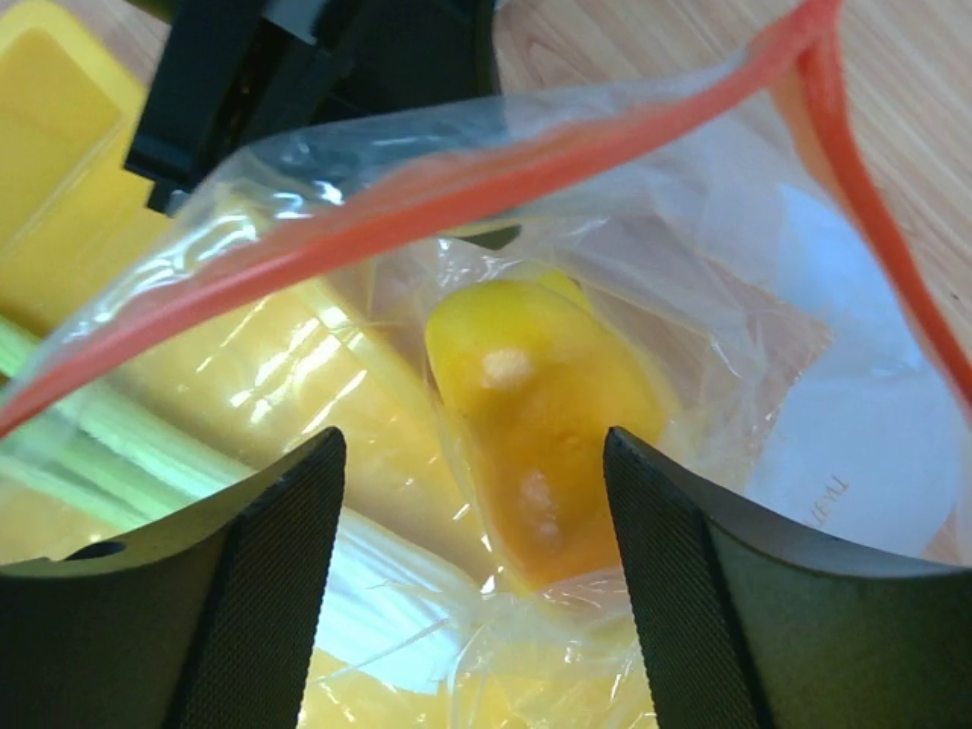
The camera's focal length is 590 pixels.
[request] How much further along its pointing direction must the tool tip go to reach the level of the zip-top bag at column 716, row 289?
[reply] 11.2 cm
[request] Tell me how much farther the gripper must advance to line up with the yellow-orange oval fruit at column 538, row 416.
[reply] 1.1 cm
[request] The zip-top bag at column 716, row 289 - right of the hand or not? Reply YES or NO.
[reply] YES
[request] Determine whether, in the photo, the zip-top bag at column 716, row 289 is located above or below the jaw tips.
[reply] above
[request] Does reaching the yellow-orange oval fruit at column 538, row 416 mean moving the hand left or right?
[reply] right
